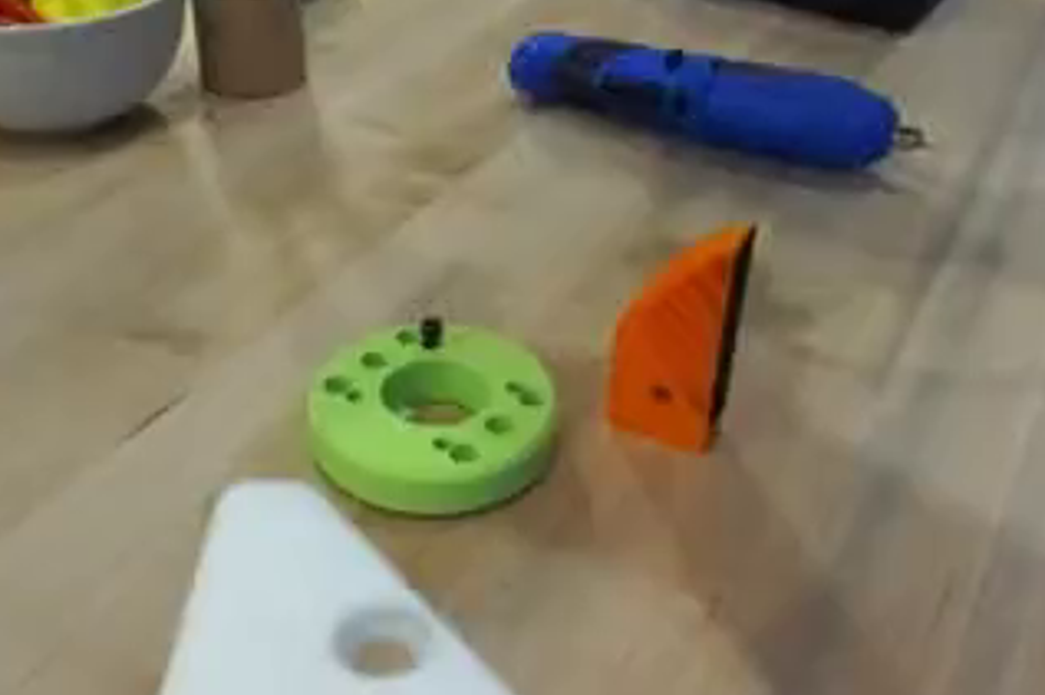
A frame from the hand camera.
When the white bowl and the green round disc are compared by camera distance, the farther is the white bowl.
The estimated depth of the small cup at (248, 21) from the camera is 632 mm.
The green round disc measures 85 mm across.
